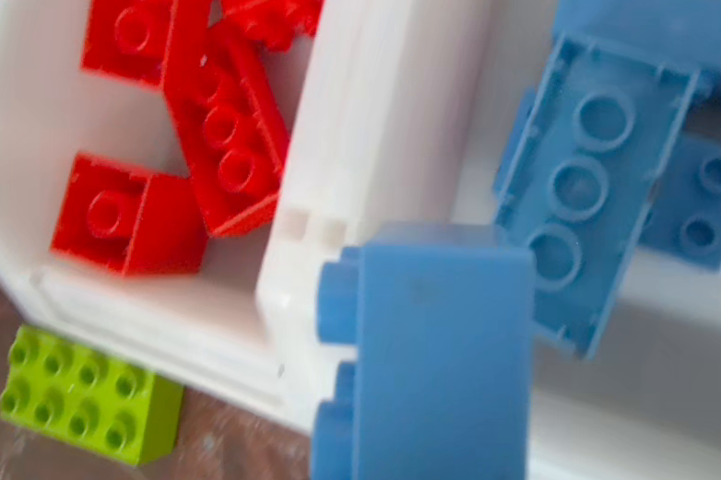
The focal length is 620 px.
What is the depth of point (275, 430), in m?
0.217
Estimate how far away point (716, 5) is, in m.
0.161
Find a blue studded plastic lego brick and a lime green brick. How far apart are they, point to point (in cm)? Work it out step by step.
Blue studded plastic lego brick: at (611, 101), depth ≈ 14.8 cm
Lime green brick: at (83, 397), depth ≈ 22.1 cm
Difference in the image plane ≈ 18.6 cm
Depth difference = 22.1 − 14.8 = 7.3 cm
Straight-line distance = √(difference in the image plane² + depth difference²) = √(18.6² + 7.3²) = 20.0 cm
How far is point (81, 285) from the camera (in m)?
0.195
